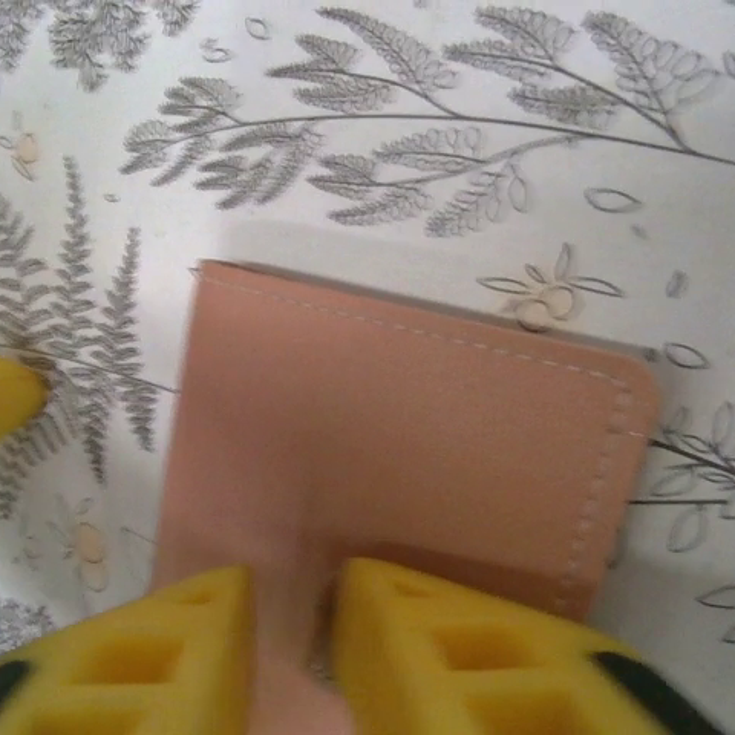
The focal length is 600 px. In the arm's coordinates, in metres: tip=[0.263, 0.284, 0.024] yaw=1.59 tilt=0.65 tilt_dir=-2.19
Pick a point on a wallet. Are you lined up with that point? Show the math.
Wallet: at (354, 421)
Going straight down, the gripper lands at: (333, 577)
Offset right in the picture ≈ 0.004 m
Offset up in the picture ≈ 0.027 m
Picture right, in the arm's axes = (cos(yaw), sin(yaw)) = (cos(1.59), sin(1.59)) = (-0.019, 1.000)
Picture up, in the arm's axes = (-sin(yaw), cos(yaw)) = (-1.000, -0.019)
Move = offset right * picture right + offset up * picture up = 0.004 * (-0.019, 1.000) + 0.027 * (-1.000, -0.019) = (-0.027, 0.003) m
Target = tip + move = (0.263, 0.284) + (-0.027, 0.003) = (0.236, 0.287) m
Length of the move = sqrt((-0.027)^2 + 0.003^2) = 0.027 m
Lined up (within 0.02 m)? 0.027 >= 0.02, so no
